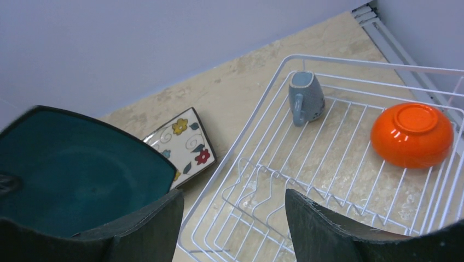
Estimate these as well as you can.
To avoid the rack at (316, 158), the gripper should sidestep left.
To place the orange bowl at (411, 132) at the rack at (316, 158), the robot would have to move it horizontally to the left in the image.
